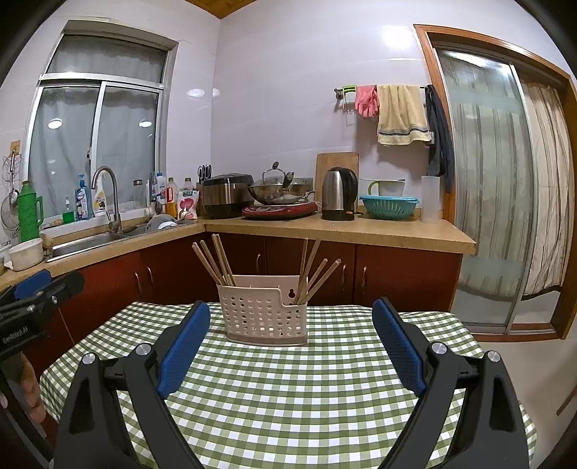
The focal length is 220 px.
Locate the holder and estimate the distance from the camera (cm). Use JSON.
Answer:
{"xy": [265, 314], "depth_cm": 43.0}

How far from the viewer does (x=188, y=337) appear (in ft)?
0.286

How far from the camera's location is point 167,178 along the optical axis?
4.477 ft

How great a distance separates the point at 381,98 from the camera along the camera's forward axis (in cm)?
92.0

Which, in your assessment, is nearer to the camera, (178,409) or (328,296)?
(178,409)

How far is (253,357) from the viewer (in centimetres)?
41.4

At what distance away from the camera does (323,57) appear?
1068 millimetres

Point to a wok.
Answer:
(279, 189)

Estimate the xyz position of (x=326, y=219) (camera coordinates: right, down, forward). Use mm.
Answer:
(157, -105, 964)

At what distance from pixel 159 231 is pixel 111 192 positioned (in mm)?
653

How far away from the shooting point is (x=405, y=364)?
0.239 feet

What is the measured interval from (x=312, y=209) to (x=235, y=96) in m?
1.188

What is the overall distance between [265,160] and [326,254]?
962mm

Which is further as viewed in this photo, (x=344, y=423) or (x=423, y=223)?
(x=423, y=223)

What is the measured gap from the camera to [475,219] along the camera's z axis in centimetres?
108.3

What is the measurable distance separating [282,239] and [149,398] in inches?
31.56

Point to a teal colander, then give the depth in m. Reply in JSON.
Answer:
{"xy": [388, 206], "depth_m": 0.892}

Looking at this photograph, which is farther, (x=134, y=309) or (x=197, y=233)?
(x=197, y=233)

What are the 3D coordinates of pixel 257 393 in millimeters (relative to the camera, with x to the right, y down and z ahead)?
(-57, 259, 317)

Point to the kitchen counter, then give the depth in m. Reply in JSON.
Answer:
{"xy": [335, 229], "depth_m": 0.758}

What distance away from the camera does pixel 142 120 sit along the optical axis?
1237 millimetres

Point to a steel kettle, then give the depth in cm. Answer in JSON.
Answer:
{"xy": [337, 198], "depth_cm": 91.9}
